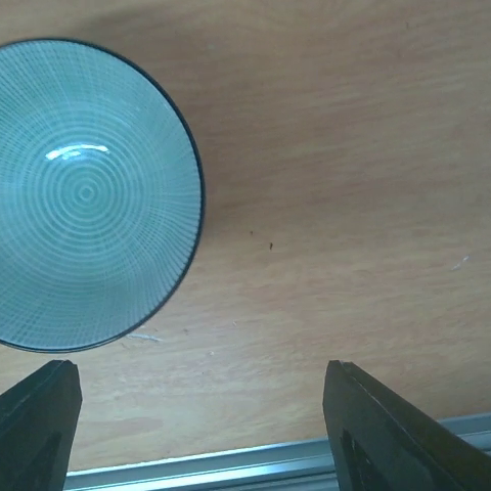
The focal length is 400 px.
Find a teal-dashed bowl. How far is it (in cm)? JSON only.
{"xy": [52, 178], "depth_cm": 19.2}
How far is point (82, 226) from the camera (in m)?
0.195
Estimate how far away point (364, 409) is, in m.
0.074
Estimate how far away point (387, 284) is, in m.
0.200
